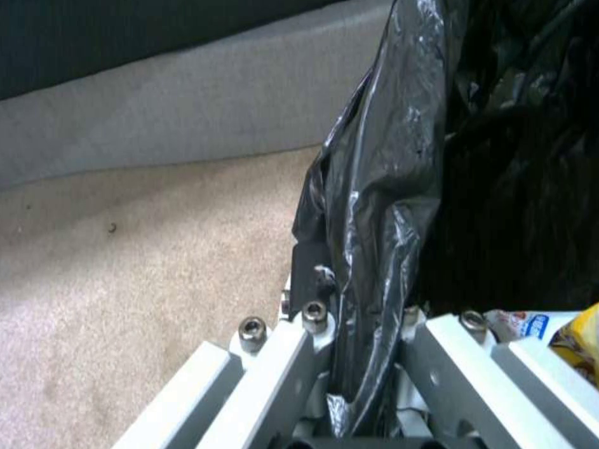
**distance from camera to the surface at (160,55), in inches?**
Roughly 16.7 inches.

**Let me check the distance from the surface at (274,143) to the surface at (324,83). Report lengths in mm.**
117 millimeters or so.

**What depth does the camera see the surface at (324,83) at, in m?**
Depth: 0.471 meters.

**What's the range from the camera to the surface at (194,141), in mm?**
525 millimeters.

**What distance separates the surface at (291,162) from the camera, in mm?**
About 531 millimeters.

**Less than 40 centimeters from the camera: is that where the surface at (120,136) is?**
no

